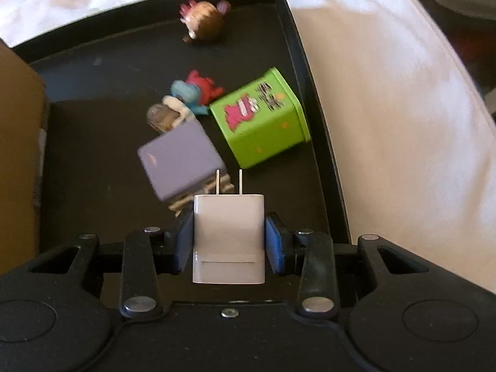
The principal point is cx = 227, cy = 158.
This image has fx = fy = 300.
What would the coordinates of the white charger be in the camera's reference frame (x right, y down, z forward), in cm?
(-0.1, 3.3, 12.7)
